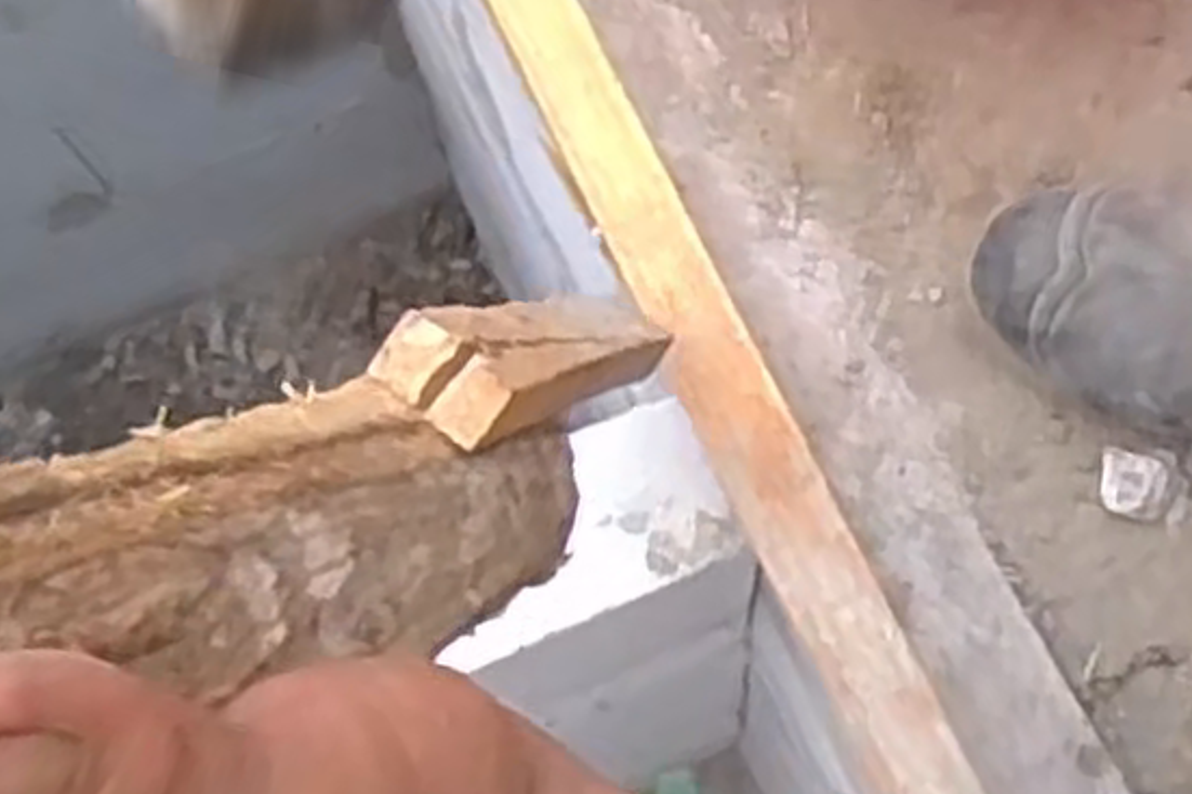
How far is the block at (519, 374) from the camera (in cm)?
46.0
